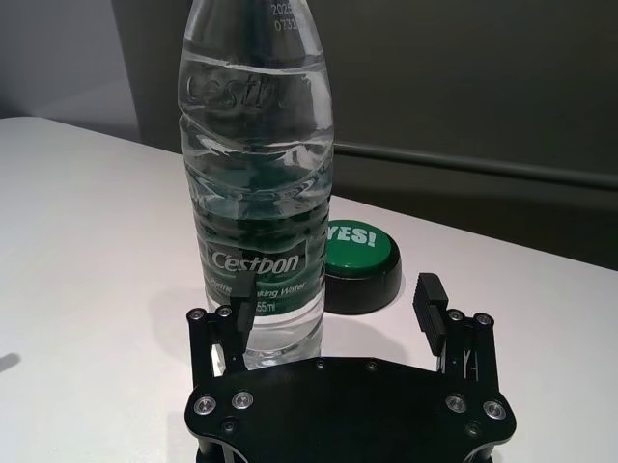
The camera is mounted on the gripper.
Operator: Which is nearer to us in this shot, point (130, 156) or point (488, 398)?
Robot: Point (488, 398).
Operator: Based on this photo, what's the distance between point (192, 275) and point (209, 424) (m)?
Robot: Around 0.234 m.
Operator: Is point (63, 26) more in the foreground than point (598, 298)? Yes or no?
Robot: No.
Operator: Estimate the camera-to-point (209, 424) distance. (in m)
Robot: Around 0.095 m.
